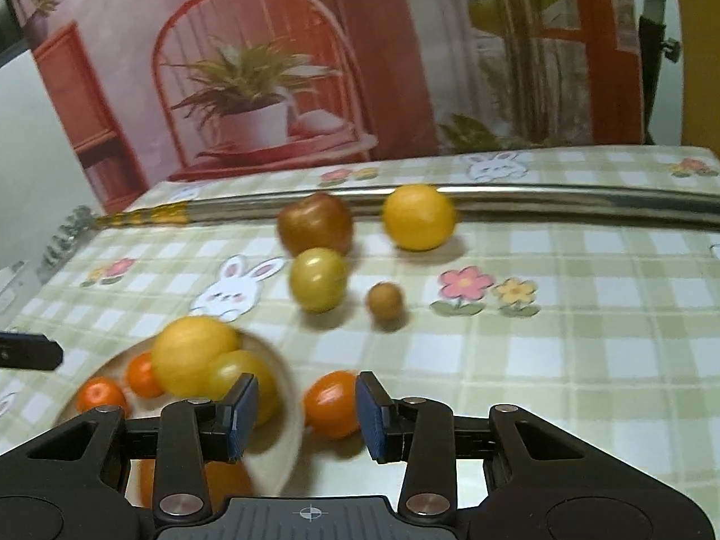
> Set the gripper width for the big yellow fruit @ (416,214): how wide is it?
about 6.1 cm
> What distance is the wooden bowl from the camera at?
about 22.5 cm
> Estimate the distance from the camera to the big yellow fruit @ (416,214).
about 31.9 cm
